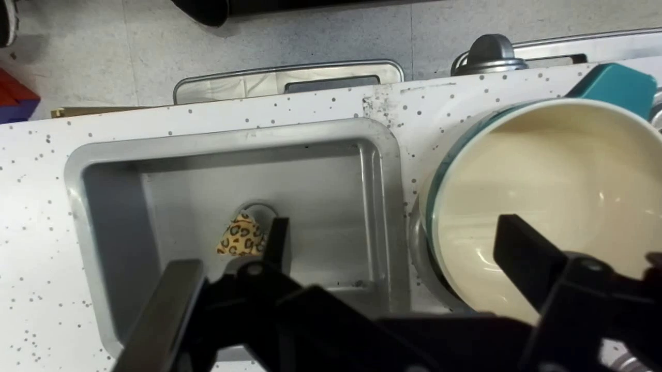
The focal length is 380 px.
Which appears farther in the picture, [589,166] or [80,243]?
[80,243]

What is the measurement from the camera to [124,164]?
1.155ft

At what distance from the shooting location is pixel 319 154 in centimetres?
36.7

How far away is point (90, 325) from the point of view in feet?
1.095

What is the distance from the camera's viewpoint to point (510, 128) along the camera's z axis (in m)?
0.248

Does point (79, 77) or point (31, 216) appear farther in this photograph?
point (79, 77)

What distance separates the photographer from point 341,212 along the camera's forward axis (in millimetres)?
377

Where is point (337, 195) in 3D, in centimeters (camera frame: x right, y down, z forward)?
(0.8, 0.9, 37.4)

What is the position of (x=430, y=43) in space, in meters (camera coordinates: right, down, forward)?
(0.221, -0.314, 0.834)

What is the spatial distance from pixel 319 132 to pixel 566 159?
0.168m

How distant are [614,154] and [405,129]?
0.129m

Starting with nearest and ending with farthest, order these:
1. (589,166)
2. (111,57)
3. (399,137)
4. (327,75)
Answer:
(589,166)
(399,137)
(327,75)
(111,57)

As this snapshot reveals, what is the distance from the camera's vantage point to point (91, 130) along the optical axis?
298 mm

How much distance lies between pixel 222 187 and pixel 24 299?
193mm

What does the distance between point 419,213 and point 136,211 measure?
0.266 metres

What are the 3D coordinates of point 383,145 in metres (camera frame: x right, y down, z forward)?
(0.040, -0.031, 0.284)

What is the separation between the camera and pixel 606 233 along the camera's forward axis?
9.50 inches

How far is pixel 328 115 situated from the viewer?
0.941ft

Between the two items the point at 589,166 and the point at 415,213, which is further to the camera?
the point at 415,213

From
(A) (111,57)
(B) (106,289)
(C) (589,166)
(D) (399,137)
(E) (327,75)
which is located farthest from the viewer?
(A) (111,57)

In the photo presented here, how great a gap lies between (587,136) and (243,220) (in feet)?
0.887

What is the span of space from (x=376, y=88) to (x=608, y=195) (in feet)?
0.543

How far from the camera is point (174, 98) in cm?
42.8
